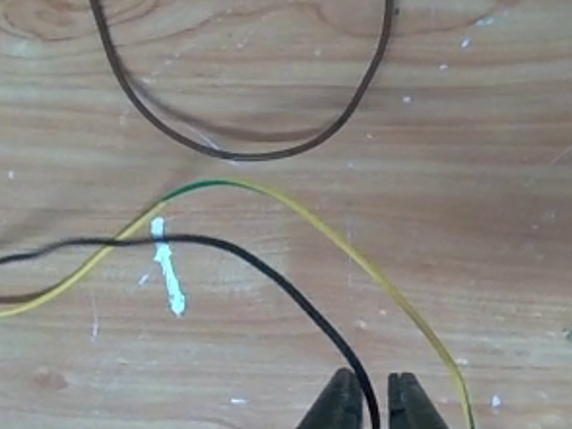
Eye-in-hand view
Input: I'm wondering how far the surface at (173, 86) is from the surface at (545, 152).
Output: Just about 9.6 centimeters.
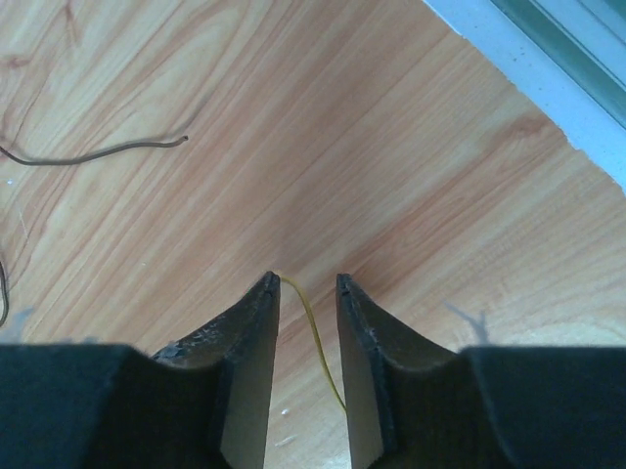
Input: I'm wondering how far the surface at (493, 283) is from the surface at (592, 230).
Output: Just about 3.6 centimeters.
